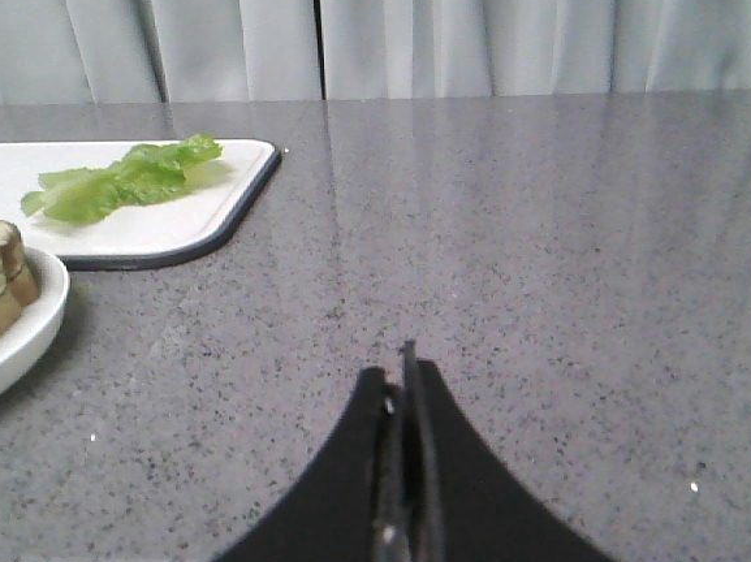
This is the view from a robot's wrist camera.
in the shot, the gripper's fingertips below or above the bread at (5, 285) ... Below
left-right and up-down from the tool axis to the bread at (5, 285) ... Left: 0.194 meters, down: 0.063 meters
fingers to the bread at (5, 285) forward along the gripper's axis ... 0.193 meters
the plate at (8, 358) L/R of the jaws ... Left
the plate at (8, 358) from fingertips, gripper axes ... Left: 0.159 meters, down: 0.068 meters, forward: 0.132 meters
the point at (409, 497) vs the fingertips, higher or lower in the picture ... Lower
